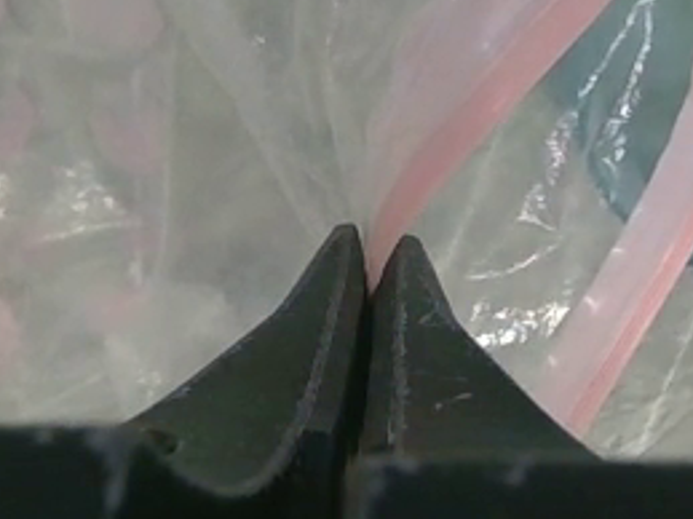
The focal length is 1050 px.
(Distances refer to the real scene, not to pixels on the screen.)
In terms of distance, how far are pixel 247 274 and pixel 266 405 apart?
252 mm

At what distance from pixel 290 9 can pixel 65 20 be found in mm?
67

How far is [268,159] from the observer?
1.085 ft

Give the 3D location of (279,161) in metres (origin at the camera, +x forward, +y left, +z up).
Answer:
(0.332, 0.021, 0.031)

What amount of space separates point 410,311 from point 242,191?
225 mm

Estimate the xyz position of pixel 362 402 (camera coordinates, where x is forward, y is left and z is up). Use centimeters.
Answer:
(8.8, -0.1, -1.2)

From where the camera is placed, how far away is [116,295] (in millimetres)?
329

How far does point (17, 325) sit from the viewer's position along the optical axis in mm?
322

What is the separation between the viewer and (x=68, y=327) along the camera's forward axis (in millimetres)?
328

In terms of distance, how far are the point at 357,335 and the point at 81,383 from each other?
0.803ft

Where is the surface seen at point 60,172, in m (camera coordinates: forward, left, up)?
(0.310, 0.083, 0.026)

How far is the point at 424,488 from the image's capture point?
3.3 cm

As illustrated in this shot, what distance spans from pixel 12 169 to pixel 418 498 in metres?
0.290

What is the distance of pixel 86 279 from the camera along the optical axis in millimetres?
324

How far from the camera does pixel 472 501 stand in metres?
0.033

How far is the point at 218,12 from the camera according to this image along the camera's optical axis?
0.312 meters

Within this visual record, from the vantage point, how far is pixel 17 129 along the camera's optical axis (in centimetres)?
30.2
